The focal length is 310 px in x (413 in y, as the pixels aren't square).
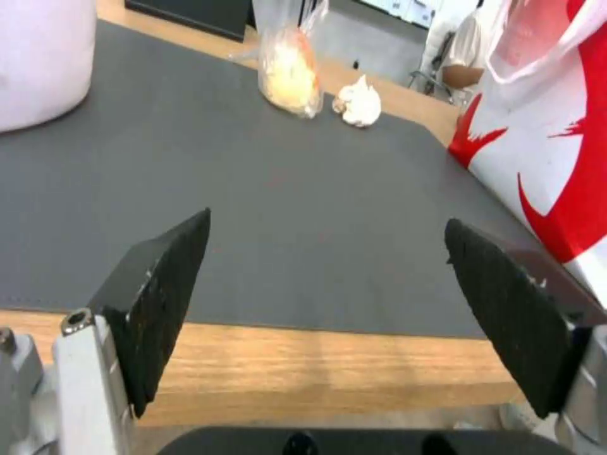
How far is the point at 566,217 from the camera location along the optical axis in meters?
0.34

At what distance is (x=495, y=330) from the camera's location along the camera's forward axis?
10.0 centimetres

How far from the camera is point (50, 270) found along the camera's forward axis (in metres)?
0.15

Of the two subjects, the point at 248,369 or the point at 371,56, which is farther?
the point at 371,56

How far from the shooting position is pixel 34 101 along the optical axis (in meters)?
0.21

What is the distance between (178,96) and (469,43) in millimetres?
2213

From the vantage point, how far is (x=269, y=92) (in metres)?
0.39

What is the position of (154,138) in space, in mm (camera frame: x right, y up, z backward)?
(-127, 59, -263)

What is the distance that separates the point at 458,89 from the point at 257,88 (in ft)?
6.57

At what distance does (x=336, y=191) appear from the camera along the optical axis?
303 millimetres

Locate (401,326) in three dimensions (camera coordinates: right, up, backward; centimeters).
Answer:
(6.7, -4.8, -20.8)

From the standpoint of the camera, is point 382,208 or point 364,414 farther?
point 382,208

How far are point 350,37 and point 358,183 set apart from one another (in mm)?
3400

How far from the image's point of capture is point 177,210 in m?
0.21

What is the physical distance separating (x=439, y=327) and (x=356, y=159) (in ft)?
0.65

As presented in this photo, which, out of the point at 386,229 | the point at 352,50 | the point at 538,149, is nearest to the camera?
the point at 386,229

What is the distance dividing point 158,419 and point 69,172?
5.65 inches

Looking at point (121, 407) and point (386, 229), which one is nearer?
point (121, 407)

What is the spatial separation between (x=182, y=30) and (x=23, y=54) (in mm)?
372

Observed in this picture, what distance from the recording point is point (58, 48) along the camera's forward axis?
0.21 m

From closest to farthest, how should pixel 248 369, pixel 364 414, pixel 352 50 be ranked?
pixel 248 369 → pixel 364 414 → pixel 352 50

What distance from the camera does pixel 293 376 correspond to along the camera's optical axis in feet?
0.52

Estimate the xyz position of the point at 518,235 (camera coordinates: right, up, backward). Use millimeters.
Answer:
(266, -4, -376)
